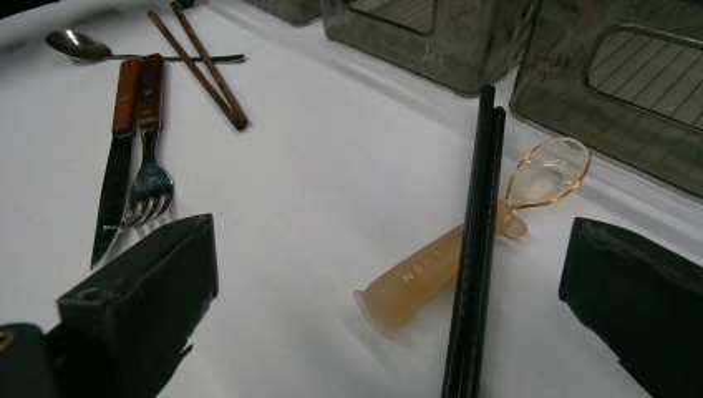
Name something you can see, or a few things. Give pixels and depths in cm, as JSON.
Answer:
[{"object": "amber plastic spoon", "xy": [415, 277], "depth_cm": 13.6}, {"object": "fork", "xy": [151, 181], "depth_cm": 20.2}, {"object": "wooden-handled knife", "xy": [111, 181], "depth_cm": 20.3}]

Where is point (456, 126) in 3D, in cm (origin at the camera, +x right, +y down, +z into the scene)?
(6.2, -4.2, 21.1)

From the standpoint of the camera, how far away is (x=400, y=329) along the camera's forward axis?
13.8 cm

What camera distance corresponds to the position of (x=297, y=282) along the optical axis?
155 millimetres

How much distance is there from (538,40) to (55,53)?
40.8 cm

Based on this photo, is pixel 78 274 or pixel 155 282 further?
pixel 78 274

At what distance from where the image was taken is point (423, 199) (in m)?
0.178

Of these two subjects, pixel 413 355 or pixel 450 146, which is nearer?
pixel 413 355

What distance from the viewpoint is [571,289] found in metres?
0.081

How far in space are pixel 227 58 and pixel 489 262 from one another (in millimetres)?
256

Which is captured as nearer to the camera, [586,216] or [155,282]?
[155,282]

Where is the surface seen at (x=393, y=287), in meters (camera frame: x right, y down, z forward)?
(0.016, 0.033, 0.134)

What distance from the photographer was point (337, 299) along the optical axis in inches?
5.85

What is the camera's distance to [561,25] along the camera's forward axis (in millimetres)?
164

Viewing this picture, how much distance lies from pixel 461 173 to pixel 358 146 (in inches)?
2.34

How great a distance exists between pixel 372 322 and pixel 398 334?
0.036ft

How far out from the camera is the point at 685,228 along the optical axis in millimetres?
155

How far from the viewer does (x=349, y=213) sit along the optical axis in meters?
0.177
